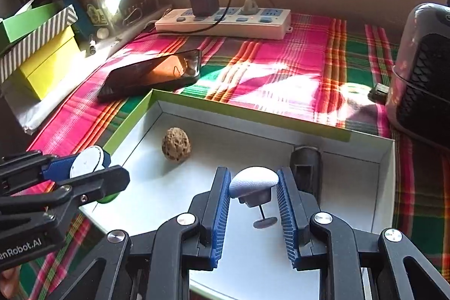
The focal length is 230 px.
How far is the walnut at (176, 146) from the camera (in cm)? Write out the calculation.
Physical size ~ 2.9 cm
Edge pixels: (168, 129), (182, 159)
Size in pixels = sqrt((182 - 168)**2 + (159 - 129)**2) = 33 px
Distance = focal length * physical size / size in pixels = 230 * 2.9 / 33 = 20.2 cm
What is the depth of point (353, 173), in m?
0.182
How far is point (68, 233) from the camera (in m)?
0.159
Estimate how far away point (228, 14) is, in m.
0.382
